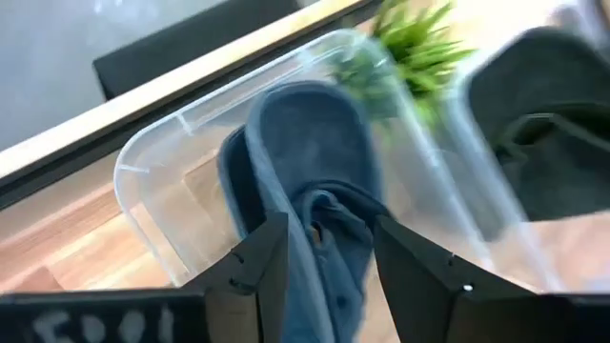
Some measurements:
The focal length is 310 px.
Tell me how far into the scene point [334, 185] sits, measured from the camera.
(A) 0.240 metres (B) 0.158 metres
(A) 0.240 metres
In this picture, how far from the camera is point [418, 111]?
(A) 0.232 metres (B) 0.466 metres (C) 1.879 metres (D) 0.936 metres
(A) 0.232 metres
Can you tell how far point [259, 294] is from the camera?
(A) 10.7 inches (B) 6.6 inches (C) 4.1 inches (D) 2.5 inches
(D) 2.5 inches
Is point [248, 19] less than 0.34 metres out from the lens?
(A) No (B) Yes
(A) No
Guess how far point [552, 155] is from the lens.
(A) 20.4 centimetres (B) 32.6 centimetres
(B) 32.6 centimetres
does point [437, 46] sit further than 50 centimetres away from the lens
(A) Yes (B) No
(B) No
